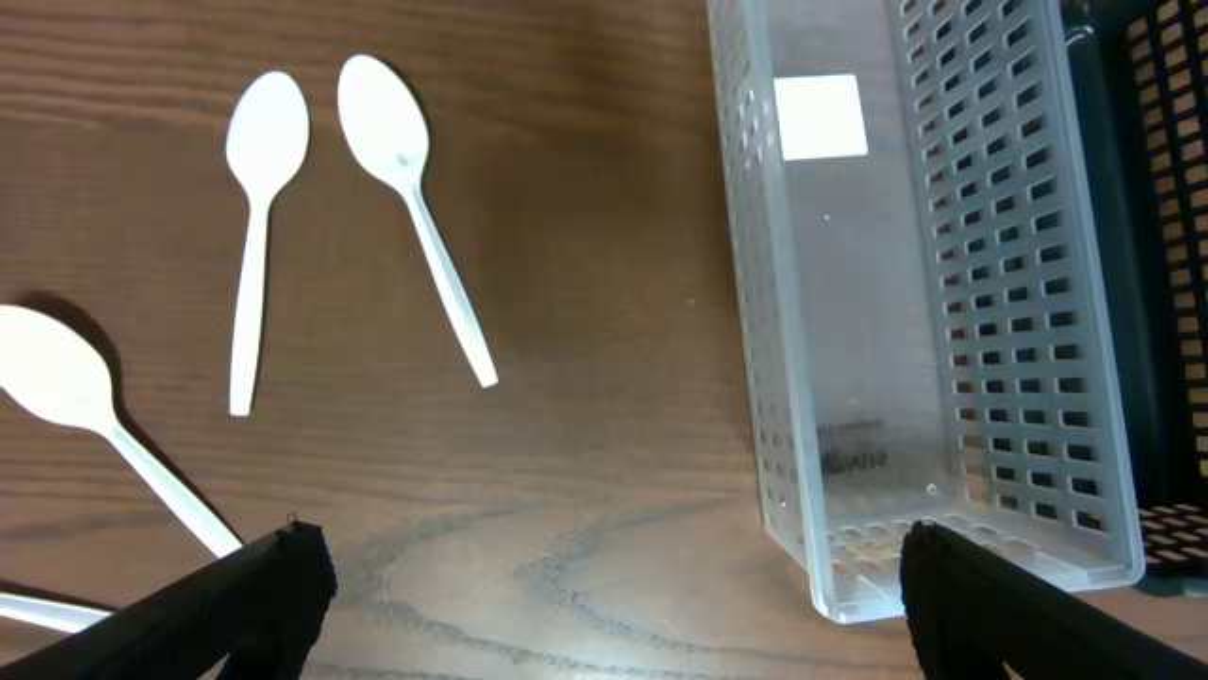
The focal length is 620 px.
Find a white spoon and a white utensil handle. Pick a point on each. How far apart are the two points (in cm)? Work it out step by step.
White spoon: pixel (384, 123), depth ≈ 30.3 cm
White utensil handle: pixel (250, 303), depth ≈ 29.3 cm
Difference in the image plane ≈ 10.8 cm
Depth difference = 30.3 - 29.3 = 1.0 cm
Straight-line distance = sqrt(difference in the image plane^2 + depth difference^2) = sqrt(10.8^2 + 1.0^2) = 10.8 cm
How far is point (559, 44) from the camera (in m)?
0.320
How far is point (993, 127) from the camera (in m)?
0.273
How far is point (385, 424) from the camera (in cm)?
29.5
